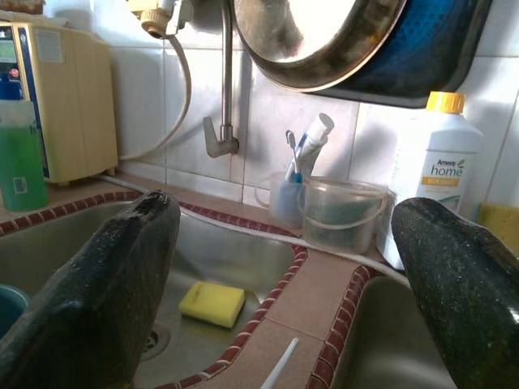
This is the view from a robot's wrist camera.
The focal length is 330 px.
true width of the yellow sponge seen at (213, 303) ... 64 mm
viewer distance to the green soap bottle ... 509 mm
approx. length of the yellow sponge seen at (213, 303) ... 95 mm
